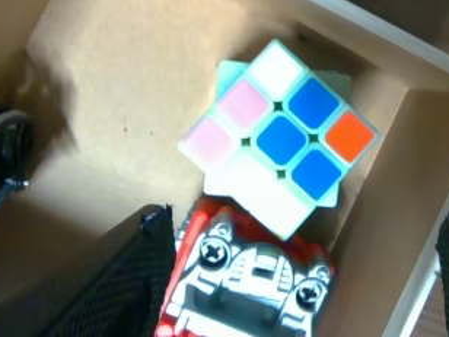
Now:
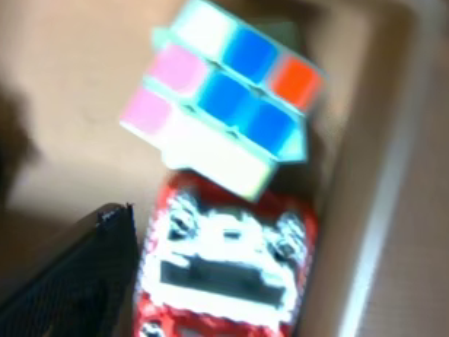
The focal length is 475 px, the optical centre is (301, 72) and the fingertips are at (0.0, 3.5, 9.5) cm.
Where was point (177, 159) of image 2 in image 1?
[220, 188]
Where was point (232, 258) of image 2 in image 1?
[255, 293]
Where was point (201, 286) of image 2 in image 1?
[221, 317]
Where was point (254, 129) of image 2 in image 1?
[300, 171]
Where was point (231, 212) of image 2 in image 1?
[263, 247]
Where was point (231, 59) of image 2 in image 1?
[293, 103]
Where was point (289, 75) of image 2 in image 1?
[344, 128]
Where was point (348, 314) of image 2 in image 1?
out of view
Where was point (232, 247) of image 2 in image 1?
[258, 282]
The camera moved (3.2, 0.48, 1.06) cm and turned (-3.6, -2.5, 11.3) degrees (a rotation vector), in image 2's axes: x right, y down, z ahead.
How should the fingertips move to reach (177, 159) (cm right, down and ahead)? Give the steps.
Match in image 1: (220, 188)
Lens distortion: small
With the camera's turn undone = (220, 188) rotated by (3.6, 2.5, -11.3) degrees = (263, 168)
Disparity in x = 263 − 177 = 86 px
Pixels from centre = 263 − 301 = -38 px
Depth = (focal length × move right − pixels from centre × move ahead) ÷ disparity = (475 × 3.2 − (-38) × 1.06) ÷ 86 = (1520 − (-40.28)) ÷ 86 = 1560.28 ÷ 86 = 18.1 cm
Right of the camera = (x − centre x) × depth ÷ focal length = (177 − 301) × 18.1 ÷ 475 = -4.7 cm
Down from the camera = (y − centre y) × depth ÷ focal length = (159 − 72) × 18.1 ÷ 475 = 3.3 cm
From the fingertips = (right, down, depth) − fingertips = (-4.7, 3.3, 18.1) − (0.0, 3.5, 9.5) = (-4.7, -0.2, 8.6) cm
Between the fingers? no
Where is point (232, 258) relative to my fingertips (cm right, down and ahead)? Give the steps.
Match in image 1: (255, 293)
Lens distortion: small
With the camera's turn undone = (255, 293) rotated by (3.6, 2.5, -11.3) degrees = (317, 260)
Disparity in x = 317 − 232 = 85 px
Pixels from centre = 317 − 301 = 16 px
Depth = (focal length × move right − pixels from centre × move ahead) ÷ disparity = (475 × 3.2 − 16 × 1.06) ÷ 85 = (1520 − 16.96) ÷ 85 = 1503.04 ÷ 85 = 17.7 cm
Right of the camera = (x − centre x) × depth ÷ focal length = (232 − 301) × 17.7 ÷ 475 = -2.6 cm
Down from the camera = (y − centre y) × depth ÷ focal length = (258 − 72) × 17.7 ÷ 475 = 6.9 cm
From the fingertips = (right, down, depth) − fingertips = (-2.6, 6.9, 17.7) − (0.0, 3.5, 9.5) = (-2.6, 3.4, 8.2) cm
Between the fingers? no
